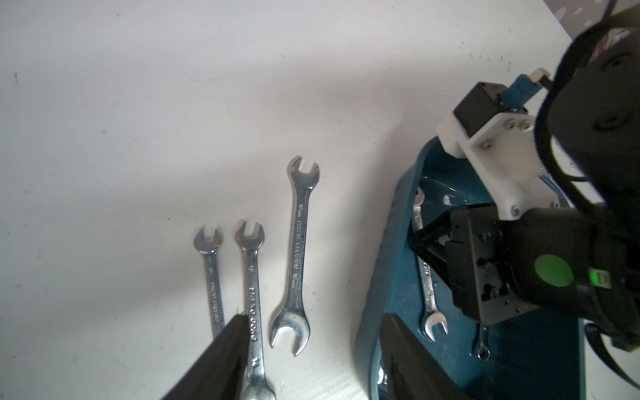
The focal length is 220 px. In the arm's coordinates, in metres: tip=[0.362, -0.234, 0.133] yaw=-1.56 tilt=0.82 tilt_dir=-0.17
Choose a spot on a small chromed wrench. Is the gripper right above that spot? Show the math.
Small chromed wrench: pixel (290, 318)
Spot straight below the gripper: (292, 299)
Error right in the picture ≈ -0.001 m
Error up in the picture ≈ -0.015 m
Picture right, in the arm's axes = (cos(yaw), sin(yaw)) = (cos(-1.56), sin(-1.56)) = (0.011, -1.000)
Picture up, in the arm's axes = (-sin(yaw), cos(yaw)) = (1.000, 0.011)
Move = error right × picture right + error up × picture up = -0.001 × (0.011, -1.000) + (-0.015) × (1.000, 0.011) = (-0.015, 0.001) m
New position = tip + move = (0.362, -0.234) + (-0.015, 0.001) = (0.347, -0.233) m
Length of the move = √((-0.015)² + 0.001²) = 0.015 m
Lined up (within 0.02 m)? 0.015 < 0.02, so yes
